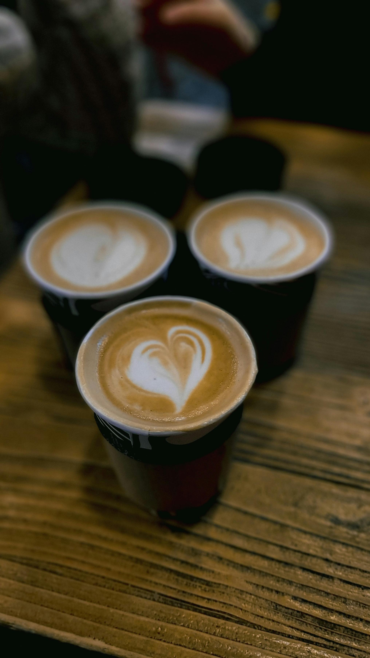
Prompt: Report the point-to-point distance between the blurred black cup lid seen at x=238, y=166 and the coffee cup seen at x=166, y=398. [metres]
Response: 0.268 meters.

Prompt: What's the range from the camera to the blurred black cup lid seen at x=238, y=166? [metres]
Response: 0.531 meters.

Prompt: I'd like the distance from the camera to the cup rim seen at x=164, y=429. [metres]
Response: 0.305 meters.

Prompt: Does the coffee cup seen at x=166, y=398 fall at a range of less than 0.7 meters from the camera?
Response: Yes.

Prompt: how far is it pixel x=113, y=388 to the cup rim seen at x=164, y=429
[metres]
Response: 0.040 meters.

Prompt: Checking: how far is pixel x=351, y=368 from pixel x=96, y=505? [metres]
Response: 0.185 meters.

